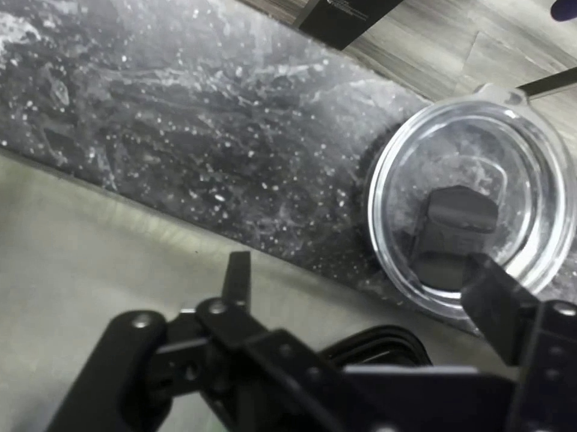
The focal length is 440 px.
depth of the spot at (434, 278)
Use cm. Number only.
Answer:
19.1
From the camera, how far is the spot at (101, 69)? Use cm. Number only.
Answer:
15.4
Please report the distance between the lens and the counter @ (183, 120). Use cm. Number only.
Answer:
16.2
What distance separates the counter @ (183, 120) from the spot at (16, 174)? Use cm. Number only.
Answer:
16.4
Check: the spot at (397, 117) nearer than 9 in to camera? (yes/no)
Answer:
yes
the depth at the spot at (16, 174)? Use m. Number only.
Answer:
0.266
